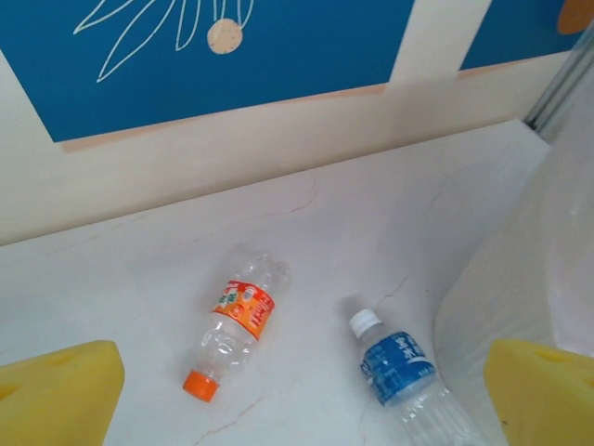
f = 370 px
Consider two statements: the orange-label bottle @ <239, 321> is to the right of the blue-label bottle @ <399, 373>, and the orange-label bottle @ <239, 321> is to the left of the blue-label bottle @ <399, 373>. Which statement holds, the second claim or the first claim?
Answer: the second claim
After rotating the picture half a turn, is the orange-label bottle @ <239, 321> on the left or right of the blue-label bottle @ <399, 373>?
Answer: right
